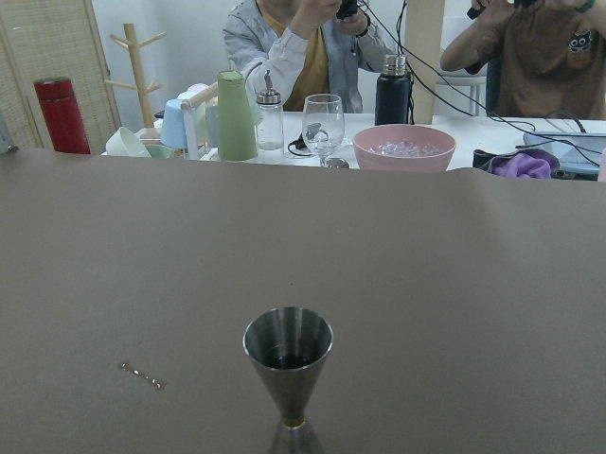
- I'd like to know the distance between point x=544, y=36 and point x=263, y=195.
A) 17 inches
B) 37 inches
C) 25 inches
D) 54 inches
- D
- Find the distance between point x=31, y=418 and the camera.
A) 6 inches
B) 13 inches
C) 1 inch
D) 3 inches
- B
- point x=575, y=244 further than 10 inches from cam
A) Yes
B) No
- A
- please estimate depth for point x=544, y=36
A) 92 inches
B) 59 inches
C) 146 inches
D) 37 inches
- B
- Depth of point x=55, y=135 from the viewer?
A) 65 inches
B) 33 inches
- B
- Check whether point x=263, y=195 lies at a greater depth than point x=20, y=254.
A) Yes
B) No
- A
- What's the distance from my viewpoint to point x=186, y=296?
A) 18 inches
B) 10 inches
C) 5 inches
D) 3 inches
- A
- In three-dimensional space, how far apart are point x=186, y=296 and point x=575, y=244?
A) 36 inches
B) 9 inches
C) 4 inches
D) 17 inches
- D
